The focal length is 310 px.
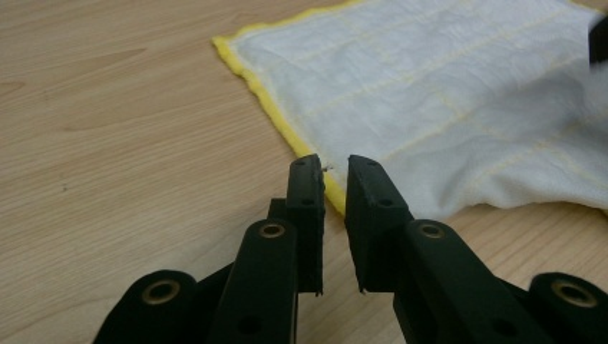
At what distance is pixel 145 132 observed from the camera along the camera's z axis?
0.562ft

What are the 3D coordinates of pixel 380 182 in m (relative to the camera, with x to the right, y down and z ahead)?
(0.021, 0.003, 0.085)

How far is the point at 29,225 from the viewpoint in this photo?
0.463 feet

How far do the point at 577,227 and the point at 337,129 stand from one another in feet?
0.404

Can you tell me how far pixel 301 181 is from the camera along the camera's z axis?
8.6 centimetres

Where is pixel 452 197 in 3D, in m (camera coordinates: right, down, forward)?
(0.073, 0.012, 0.152)

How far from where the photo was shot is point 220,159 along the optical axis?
162 millimetres

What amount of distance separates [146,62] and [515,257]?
23.5cm

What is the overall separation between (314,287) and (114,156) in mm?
136

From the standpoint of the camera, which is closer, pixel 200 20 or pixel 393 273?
pixel 393 273

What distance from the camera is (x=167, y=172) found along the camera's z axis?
157 millimetres

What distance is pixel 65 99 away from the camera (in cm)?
18.4

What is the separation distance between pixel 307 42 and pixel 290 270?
0.629 feet

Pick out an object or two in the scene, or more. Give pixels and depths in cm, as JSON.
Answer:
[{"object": "white square cloth", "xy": [430, 92], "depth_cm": 19.2}]

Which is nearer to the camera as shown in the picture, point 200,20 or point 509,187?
point 509,187

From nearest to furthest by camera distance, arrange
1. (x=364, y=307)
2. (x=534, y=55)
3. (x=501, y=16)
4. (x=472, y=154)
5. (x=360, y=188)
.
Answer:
(x=360, y=188)
(x=364, y=307)
(x=472, y=154)
(x=534, y=55)
(x=501, y=16)

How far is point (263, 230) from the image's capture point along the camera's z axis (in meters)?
0.072

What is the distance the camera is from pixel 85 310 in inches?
4.82
